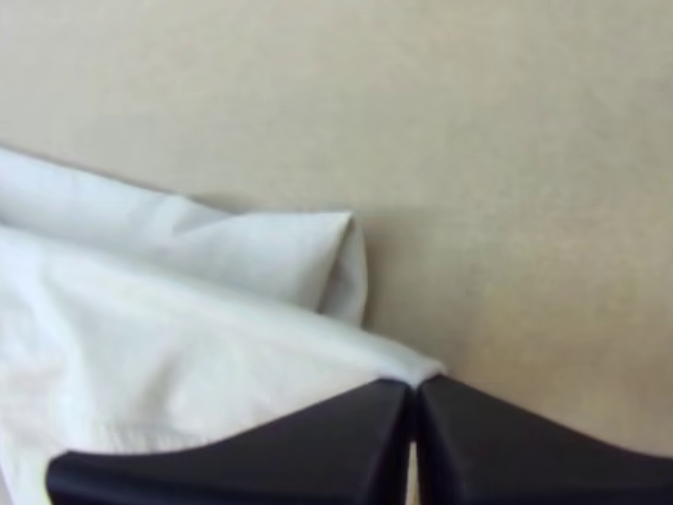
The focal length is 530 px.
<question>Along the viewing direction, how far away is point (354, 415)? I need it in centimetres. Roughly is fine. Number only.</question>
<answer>7</answer>
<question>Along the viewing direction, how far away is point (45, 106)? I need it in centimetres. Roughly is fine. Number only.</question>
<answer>26</answer>
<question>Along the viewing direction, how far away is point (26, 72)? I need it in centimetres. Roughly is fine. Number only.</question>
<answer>28</answer>
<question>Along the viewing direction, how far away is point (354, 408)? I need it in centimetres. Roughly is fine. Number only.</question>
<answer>8</answer>
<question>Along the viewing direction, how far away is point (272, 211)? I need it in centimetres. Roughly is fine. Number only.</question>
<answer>18</answer>
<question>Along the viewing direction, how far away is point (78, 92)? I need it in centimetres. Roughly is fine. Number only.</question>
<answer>24</answer>
